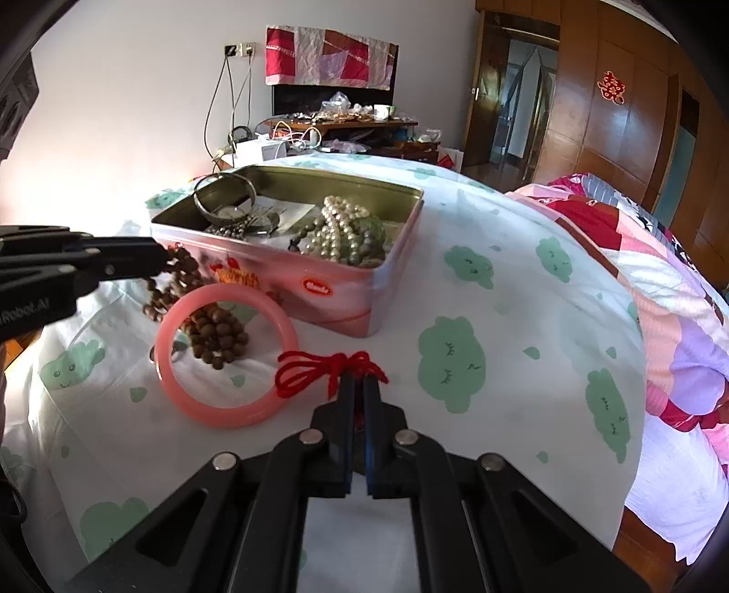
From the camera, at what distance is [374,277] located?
0.455 ft

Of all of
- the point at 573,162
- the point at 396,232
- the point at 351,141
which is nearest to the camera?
the point at 396,232

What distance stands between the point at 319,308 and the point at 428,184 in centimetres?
29.2

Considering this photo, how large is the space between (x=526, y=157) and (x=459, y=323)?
4797 mm

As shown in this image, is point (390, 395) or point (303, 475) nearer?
point (303, 475)

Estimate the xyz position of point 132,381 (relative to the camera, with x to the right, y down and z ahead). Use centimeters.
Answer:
(-13.3, 4.2, 12.3)

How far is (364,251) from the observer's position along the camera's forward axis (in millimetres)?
199

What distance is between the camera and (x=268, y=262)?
0.501 feet

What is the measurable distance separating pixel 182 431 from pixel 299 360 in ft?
0.24

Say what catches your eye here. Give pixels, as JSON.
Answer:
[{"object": "bangle", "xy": [219, 415]}, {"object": "red cord", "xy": [301, 370]}]

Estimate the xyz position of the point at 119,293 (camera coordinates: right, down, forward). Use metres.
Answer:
(-0.195, -0.014, 0.169)

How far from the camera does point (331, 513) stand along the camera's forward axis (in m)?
0.09

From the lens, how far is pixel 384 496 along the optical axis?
0.06 meters

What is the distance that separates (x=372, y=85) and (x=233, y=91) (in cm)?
87.6

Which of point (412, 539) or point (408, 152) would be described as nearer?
point (412, 539)

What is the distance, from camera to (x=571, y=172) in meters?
1.89

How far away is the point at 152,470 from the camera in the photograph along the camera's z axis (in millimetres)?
89

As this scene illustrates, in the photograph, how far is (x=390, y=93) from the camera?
1514mm
